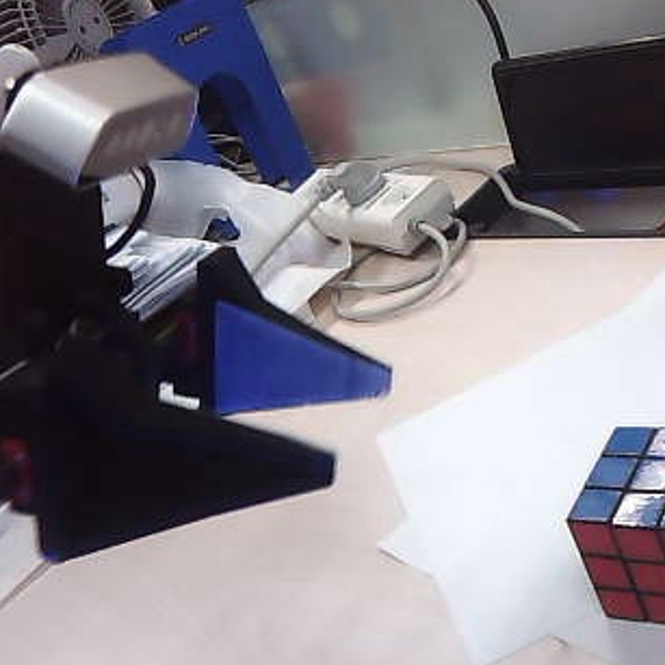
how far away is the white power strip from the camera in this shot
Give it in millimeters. 747
